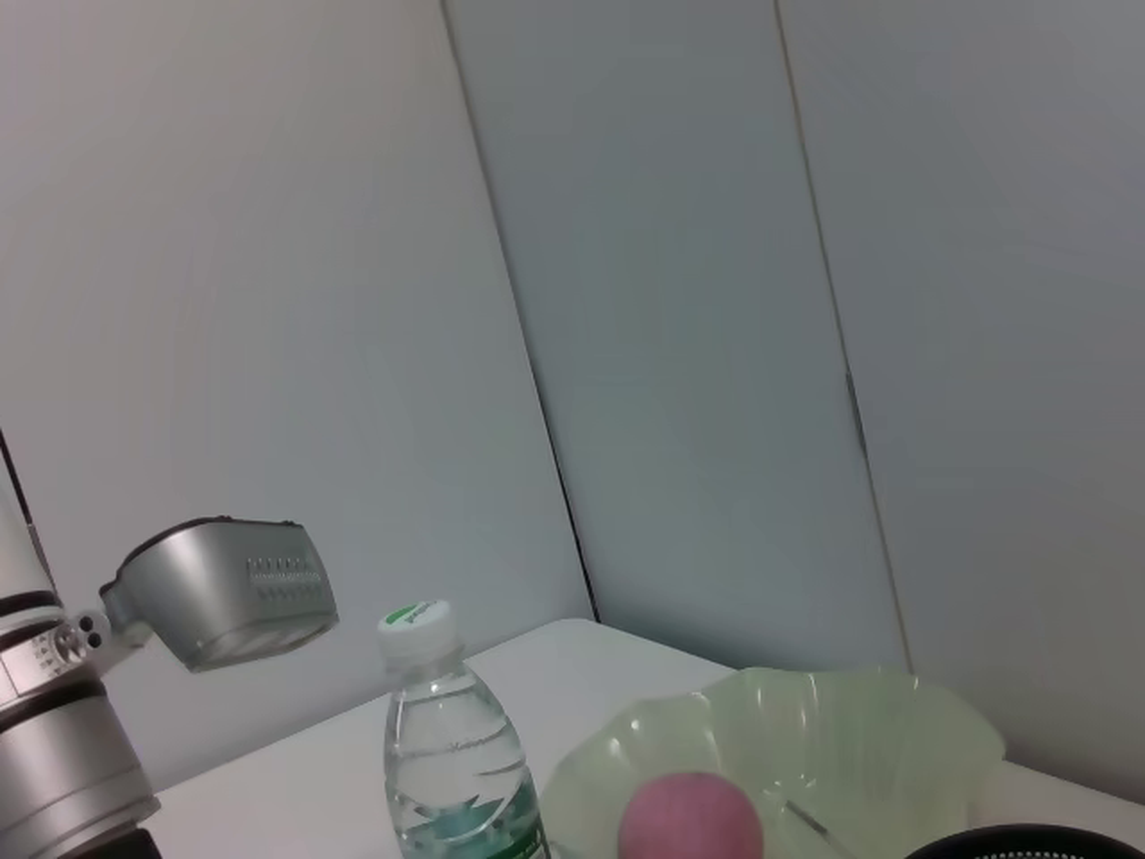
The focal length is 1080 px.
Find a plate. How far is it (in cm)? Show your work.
Pixel: (843, 734)
Opposite edges: (560, 763), (997, 763)
Size in the image = 997 − 560 = 437 px
True size ≈ 21.0 cm
Depth = focal length × true size ÷ size in the image = 1080 × 21.0 ÷ 437 = 51.9 cm
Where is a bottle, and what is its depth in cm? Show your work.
Pixel: (451, 761)
Opposite edges: (383, 751), (511, 724)
Size in the image = √((511 − 383)² + (751 − 724)²) = 131 px
True size ≈ 5.4 cm
Depth = focal length × true size ÷ size in the image = 1080 × 5.4 ÷ 131 = 44.5 cm
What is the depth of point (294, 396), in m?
0.841
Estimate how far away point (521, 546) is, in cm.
94.8
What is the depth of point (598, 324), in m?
0.830
